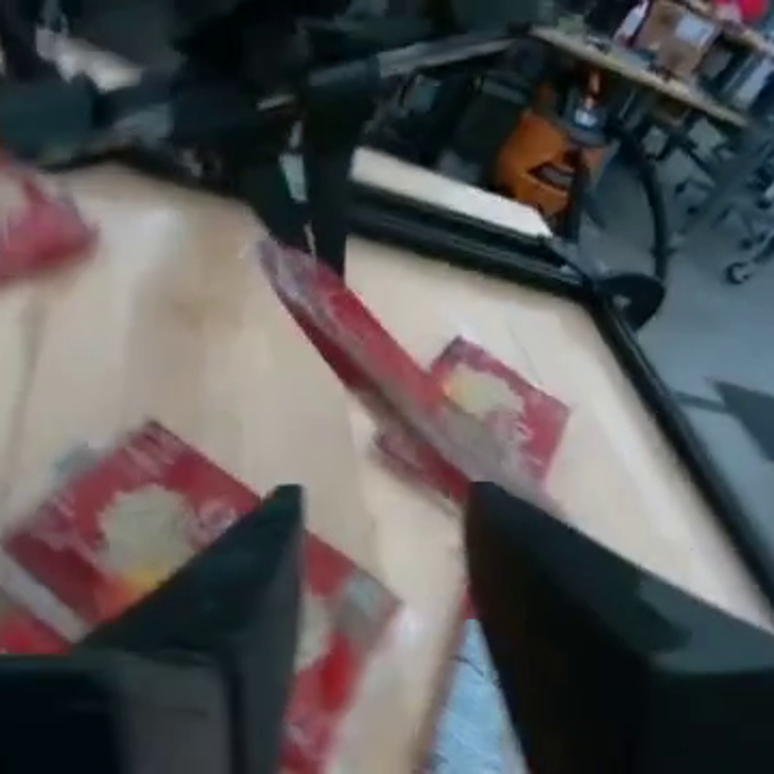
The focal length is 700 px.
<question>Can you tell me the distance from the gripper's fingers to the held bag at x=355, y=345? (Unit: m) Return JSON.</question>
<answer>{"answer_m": 0.066}</answer>
